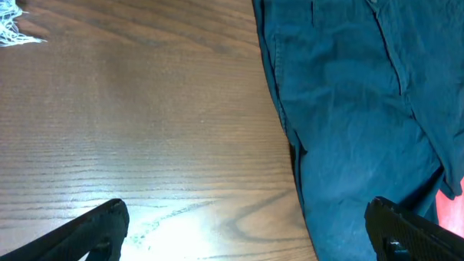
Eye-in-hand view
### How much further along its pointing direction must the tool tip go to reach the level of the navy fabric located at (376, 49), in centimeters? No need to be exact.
32 centimeters

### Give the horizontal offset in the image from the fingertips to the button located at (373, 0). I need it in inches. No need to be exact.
right 8 inches

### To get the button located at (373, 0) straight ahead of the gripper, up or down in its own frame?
up

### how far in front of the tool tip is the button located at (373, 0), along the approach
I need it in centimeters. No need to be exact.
35 centimeters

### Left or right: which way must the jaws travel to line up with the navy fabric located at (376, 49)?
right

